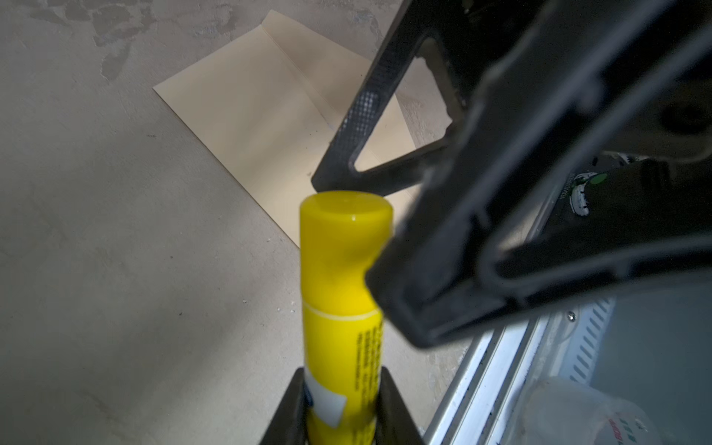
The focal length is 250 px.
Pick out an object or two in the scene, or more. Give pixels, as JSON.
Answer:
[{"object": "yellow glue stick", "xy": [343, 270]}]

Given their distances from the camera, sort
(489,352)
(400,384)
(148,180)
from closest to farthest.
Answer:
(148,180) → (400,384) → (489,352)

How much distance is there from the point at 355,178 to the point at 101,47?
0.25 metres

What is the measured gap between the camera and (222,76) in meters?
0.22

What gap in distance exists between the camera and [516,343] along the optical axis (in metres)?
0.24

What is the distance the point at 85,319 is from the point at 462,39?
0.25 metres

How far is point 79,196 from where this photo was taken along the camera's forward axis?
0.17m

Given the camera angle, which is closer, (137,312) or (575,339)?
(137,312)

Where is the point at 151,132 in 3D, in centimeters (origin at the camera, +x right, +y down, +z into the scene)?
(-14.8, -6.0, 19.3)

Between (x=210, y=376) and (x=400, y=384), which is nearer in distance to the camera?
(x=210, y=376)

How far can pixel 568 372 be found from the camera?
0.819 feet

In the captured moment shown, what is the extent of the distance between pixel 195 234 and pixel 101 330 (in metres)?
0.08

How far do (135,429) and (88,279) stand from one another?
0.10 metres

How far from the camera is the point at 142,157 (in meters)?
0.19

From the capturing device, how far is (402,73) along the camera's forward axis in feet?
0.27

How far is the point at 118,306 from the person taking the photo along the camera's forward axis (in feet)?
0.55

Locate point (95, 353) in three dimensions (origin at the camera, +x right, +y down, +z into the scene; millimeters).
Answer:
(-158, 84, 159)

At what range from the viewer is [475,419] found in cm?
21.9
